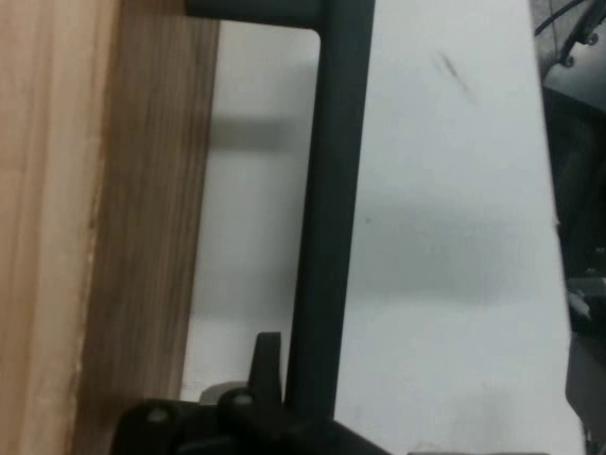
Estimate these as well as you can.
Give a pixel on a handle, and its distance along the optical axis in cm.

(335, 196), 14.2 centimeters

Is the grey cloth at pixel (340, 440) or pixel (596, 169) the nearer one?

I don't see the grey cloth anywhere in the frame.

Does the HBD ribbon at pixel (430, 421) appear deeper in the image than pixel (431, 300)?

I don't see the HBD ribbon anywhere in the frame.

